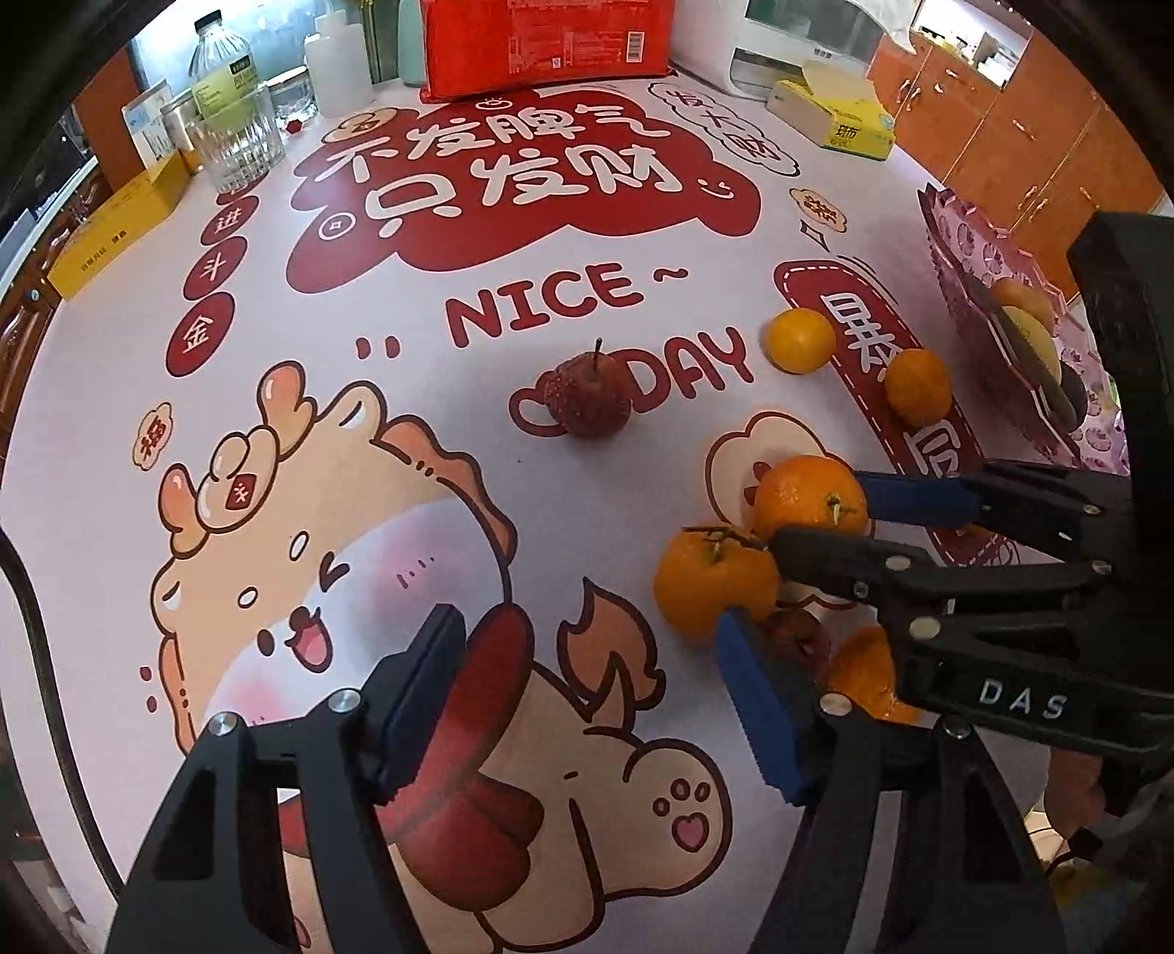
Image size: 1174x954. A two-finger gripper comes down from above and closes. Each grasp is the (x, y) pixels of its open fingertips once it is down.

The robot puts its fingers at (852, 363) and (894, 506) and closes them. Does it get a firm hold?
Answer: No

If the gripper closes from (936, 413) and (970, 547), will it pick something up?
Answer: No

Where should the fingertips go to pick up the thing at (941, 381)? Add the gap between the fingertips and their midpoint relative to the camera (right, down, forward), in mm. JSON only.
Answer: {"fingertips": [[871, 352], [938, 446]], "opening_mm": 62, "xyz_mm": [171, -52, 191]}

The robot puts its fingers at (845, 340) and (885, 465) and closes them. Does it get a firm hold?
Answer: No

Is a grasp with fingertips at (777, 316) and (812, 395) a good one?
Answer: Yes

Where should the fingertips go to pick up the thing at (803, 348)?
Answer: [[763, 297], [812, 420]]

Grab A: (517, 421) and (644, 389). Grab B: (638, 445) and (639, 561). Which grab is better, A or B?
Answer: A

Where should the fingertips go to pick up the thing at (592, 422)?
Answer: [[517, 398], [654, 422]]

